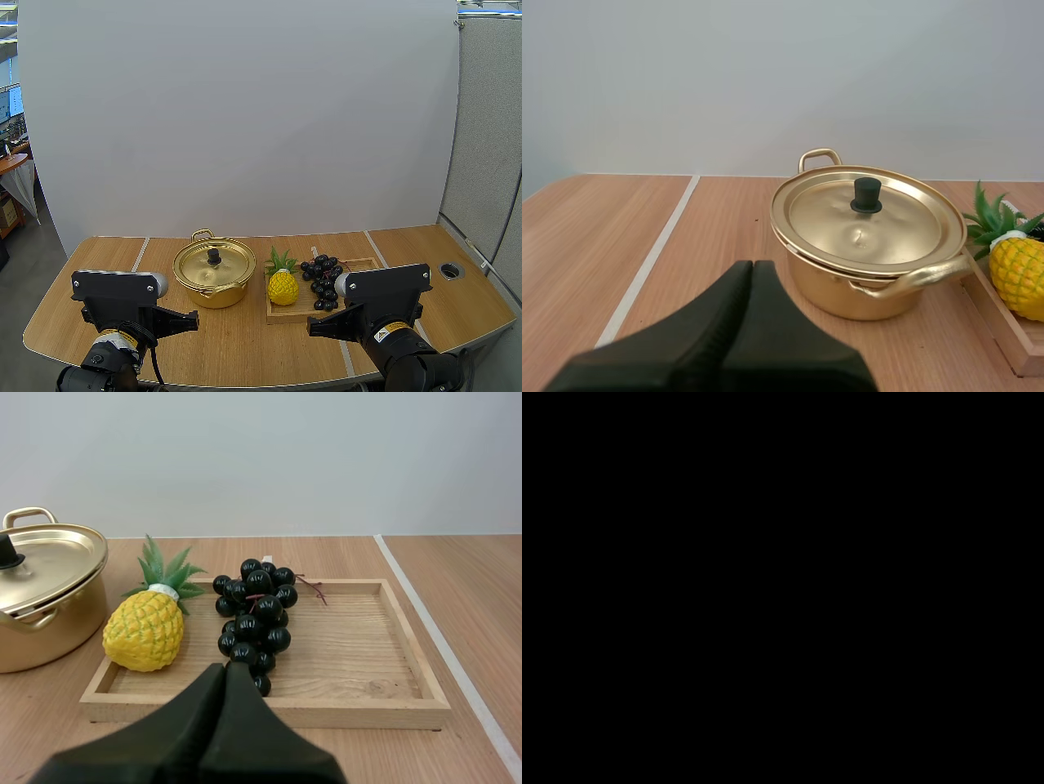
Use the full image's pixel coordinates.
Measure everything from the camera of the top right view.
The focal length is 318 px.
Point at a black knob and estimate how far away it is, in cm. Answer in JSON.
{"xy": [866, 196], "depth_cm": 27.1}
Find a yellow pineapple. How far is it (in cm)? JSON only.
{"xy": [1020, 273], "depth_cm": 24.4}
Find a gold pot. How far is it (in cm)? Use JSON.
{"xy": [869, 246], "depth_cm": 24.7}
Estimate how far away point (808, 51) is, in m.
0.404
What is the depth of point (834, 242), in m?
0.252
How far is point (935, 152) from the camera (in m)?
0.472
